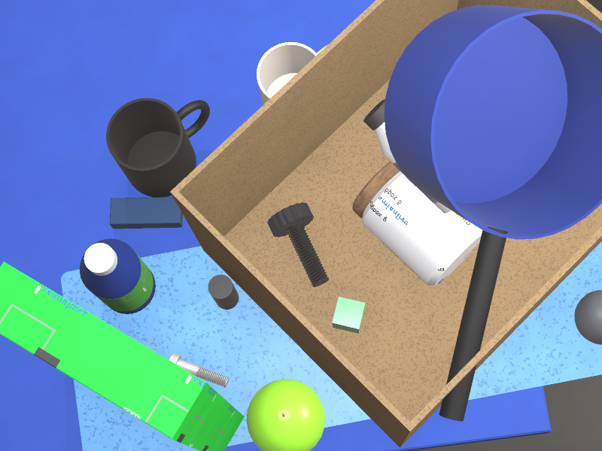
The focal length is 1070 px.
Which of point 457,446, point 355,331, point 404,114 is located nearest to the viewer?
point 404,114

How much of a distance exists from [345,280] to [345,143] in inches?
6.17

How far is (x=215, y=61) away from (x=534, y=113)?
38.8 cm

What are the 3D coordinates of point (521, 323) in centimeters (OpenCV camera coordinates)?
(23.5, 10.4, 114.1)

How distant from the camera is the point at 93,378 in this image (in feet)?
2.775

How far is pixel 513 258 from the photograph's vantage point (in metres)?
1.157

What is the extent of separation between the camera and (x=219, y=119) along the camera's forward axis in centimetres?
122.0

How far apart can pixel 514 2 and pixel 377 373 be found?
41.0 cm

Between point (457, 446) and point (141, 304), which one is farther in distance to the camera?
point (457, 446)

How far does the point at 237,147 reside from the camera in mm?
999

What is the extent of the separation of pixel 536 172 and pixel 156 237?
41.8 centimetres

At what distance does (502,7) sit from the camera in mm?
953

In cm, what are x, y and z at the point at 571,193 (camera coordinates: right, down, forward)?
(25.2, -3.0, 99.9)

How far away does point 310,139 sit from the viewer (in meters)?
1.157

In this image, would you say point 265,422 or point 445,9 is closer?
point 265,422

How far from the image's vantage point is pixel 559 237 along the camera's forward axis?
45.70 inches

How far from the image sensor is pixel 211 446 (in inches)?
40.34
